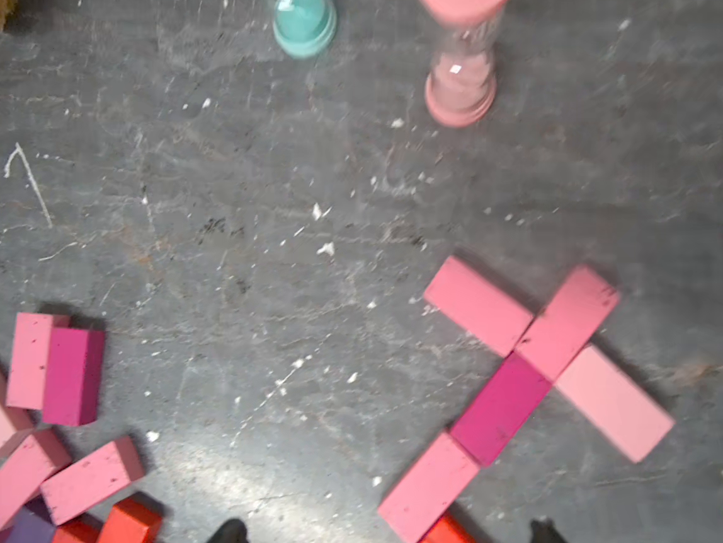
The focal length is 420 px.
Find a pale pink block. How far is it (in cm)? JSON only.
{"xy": [610, 399], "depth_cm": 23.1}
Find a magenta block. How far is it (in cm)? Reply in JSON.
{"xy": [77, 347], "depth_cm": 28.2}
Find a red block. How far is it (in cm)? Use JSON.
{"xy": [131, 528], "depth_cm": 26.6}
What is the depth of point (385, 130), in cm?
27.3
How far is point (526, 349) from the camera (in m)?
0.238
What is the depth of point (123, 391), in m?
0.290
